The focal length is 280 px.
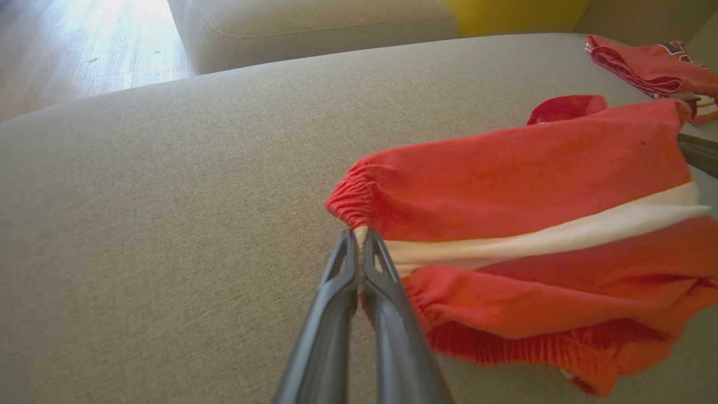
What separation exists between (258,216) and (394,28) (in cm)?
56.4

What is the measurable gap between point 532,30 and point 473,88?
0.545 metres

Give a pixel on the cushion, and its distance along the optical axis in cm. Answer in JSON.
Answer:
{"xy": [516, 17], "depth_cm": 62.1}

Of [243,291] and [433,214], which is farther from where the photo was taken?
[243,291]

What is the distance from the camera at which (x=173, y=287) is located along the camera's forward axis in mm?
147

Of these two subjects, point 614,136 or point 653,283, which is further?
point 614,136

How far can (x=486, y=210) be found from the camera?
0.130 meters

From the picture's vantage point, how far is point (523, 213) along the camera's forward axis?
13.5 centimetres

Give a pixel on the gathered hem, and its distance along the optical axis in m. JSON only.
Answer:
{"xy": [359, 232], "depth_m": 0.097}

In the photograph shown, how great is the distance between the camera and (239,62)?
0.474m

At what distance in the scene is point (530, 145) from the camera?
14.9cm

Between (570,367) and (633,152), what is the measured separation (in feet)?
0.394

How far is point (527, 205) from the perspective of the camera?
0.454 feet

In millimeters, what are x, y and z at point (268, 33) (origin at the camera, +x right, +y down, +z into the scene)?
(-156, -285, 475)

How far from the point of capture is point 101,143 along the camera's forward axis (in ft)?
0.717

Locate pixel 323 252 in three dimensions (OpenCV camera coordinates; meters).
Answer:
(-0.020, 0.034, 0.165)

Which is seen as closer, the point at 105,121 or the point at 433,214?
the point at 433,214

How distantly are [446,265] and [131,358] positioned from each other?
6.04 inches

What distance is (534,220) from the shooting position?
0.438ft
